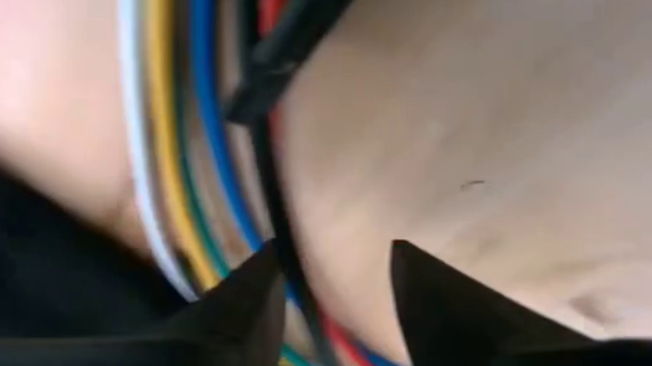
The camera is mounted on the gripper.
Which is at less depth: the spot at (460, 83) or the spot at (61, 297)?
In the comparison between the spot at (460, 83) and the spot at (61, 297), the closer to the camera is the spot at (460, 83).
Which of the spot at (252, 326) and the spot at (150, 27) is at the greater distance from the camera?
Of the pair the spot at (252, 326) and the spot at (150, 27), the one farther out is the spot at (150, 27).
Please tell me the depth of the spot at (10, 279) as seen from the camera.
From the lens, the spot at (10, 279) is about 13.6 centimetres away.
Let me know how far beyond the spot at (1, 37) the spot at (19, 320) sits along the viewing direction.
Taking the spot at (1, 37) as the reference, the spot at (19, 320) is farther away by 3.5 centimetres.
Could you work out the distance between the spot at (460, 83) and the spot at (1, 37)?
The distance from the spot at (460, 83) to the spot at (1, 37) is 12.1 centimetres.
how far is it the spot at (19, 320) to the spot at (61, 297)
The distance of the spot at (19, 320) from the spot at (61, 297) is about 2.0 centimetres.
